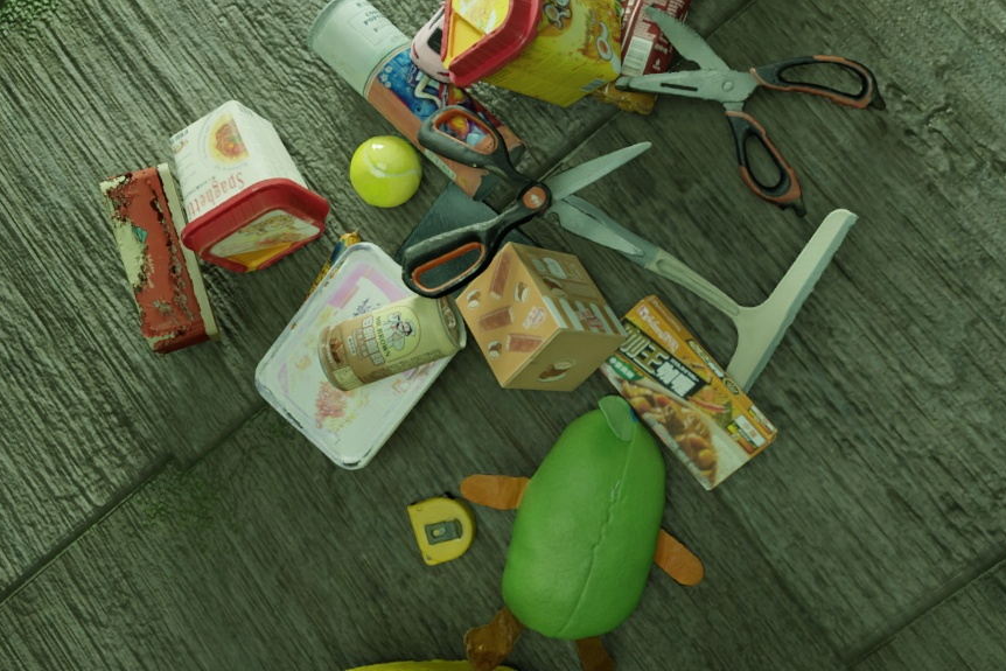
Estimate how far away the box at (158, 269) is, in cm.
100.1
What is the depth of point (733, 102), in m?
0.880
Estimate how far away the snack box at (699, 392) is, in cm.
89.1
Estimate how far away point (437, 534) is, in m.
0.949
